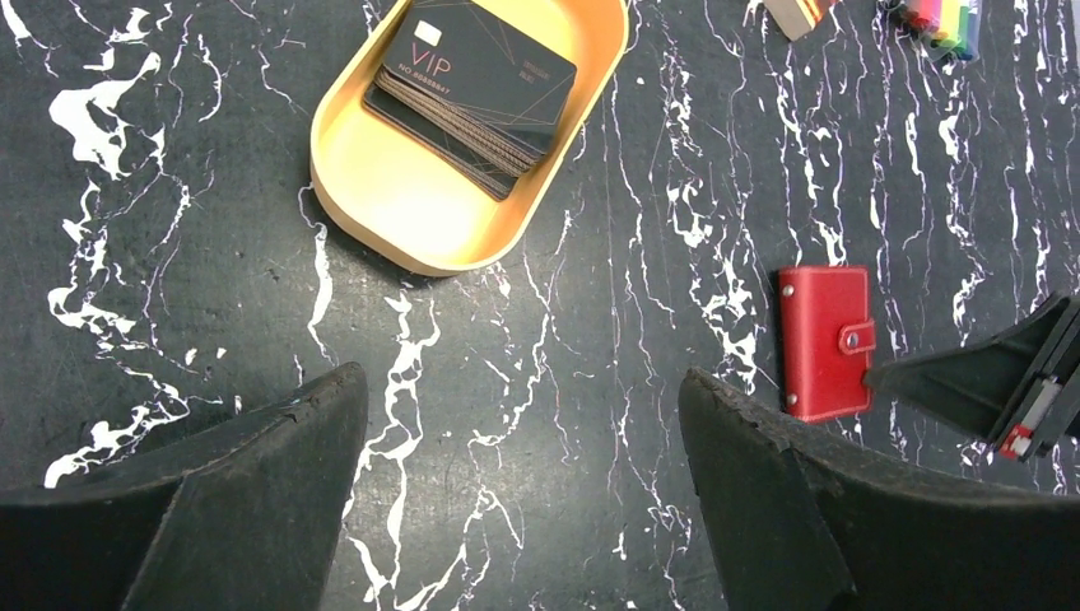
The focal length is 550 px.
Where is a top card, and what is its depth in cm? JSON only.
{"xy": [462, 56], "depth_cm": 26.2}
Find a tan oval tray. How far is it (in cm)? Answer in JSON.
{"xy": [399, 197], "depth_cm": 27.3}
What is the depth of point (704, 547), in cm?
34.1
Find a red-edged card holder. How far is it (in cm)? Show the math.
Position in the image: (827, 323)
Edge pixels: (825, 266), (832, 417)
Size in pixels = sqrt((832 - 825)**2 + (417 - 266)**2) = 151 px
Real size ~ 10.3 cm
Distance from the camera = focal length * real size / size in pixels = 550 * 10.3 / 151 = 37.5 cm
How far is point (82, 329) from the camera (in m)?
0.223
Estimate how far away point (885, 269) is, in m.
0.427
